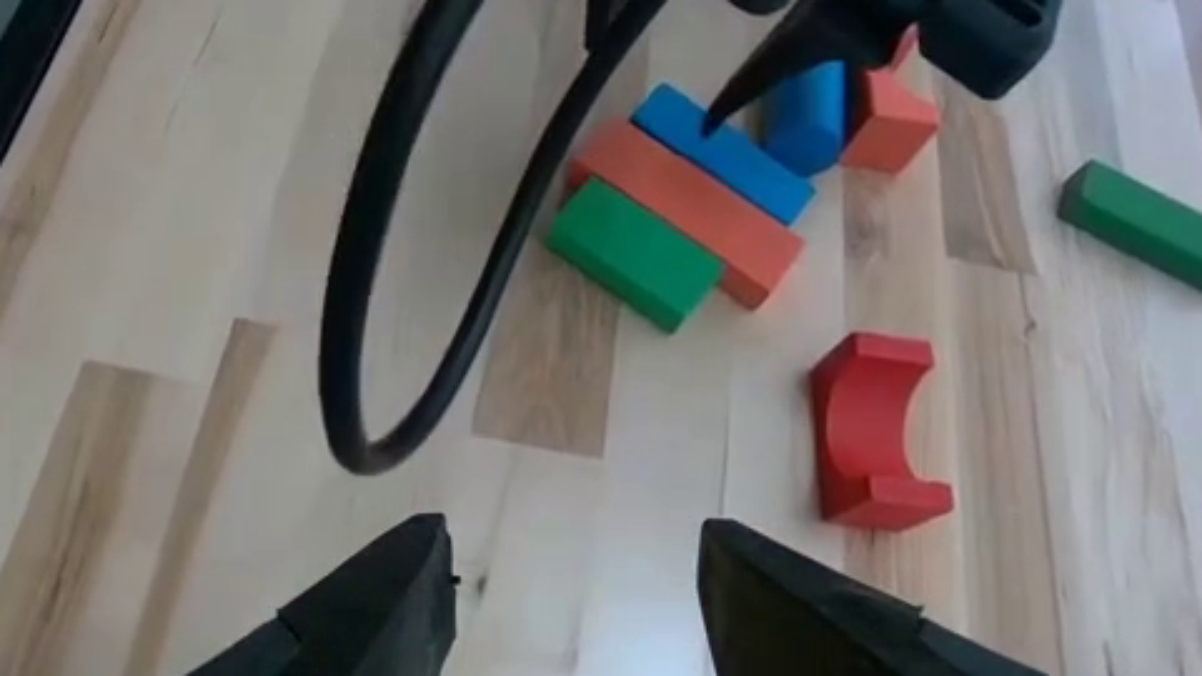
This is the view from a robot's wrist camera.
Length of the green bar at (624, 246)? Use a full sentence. Physically, the green bar at (624, 246) is about 59 mm in length.
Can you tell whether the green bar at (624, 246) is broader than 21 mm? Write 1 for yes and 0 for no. 1
